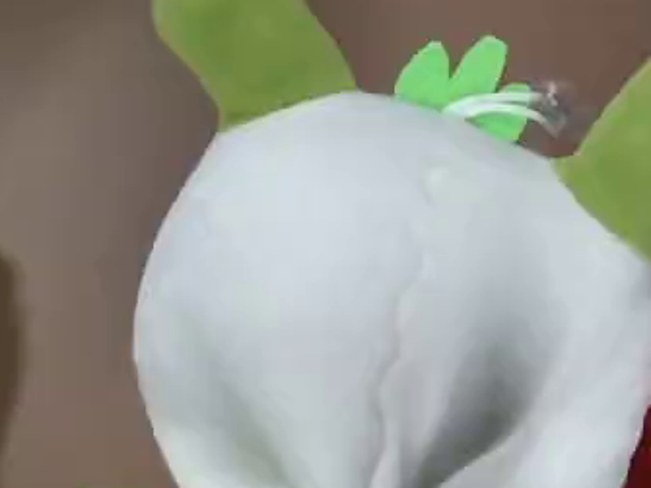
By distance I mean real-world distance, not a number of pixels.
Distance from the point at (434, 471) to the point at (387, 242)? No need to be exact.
Around 4 cm

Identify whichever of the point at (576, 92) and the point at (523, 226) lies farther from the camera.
The point at (576, 92)

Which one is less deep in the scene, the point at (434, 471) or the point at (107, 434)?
The point at (434, 471)

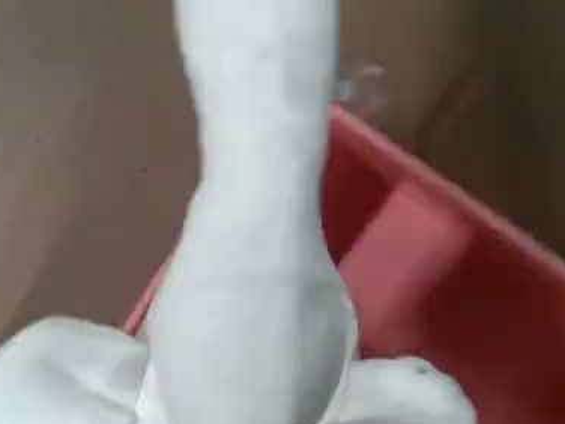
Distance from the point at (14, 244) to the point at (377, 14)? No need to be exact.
Around 25 cm

